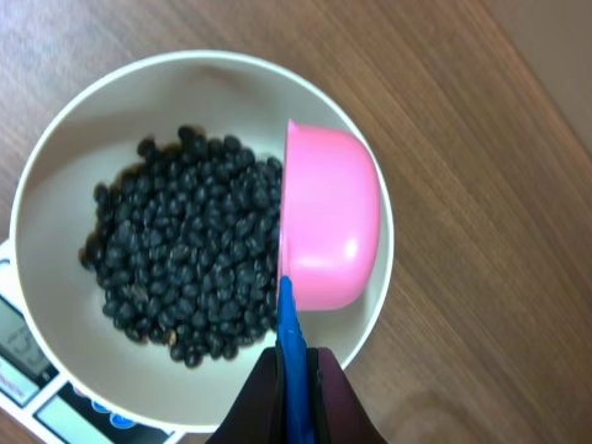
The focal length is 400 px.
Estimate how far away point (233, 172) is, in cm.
23.1
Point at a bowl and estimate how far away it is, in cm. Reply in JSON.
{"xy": [225, 91], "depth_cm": 20.7}
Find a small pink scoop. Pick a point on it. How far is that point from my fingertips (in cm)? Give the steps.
Where the fingertips would meet: at (298, 368), depth: about 9.5 cm
Small pink scoop: at (329, 228), depth: about 12.3 cm
Forward = object depth - fingertip depth = 12.3 - 9.5 = 2.8 cm
Right of the fingertips: about 1.0 cm
Down from the fingertips: about -3.2 cm
Straight-line distance = sqrt(forward^2 + right^2 + down^2) = sqrt(2.8^2 + 1.0^2 + (-3.2)^2) = 4.4 cm
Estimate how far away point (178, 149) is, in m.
0.227
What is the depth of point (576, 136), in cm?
39.1
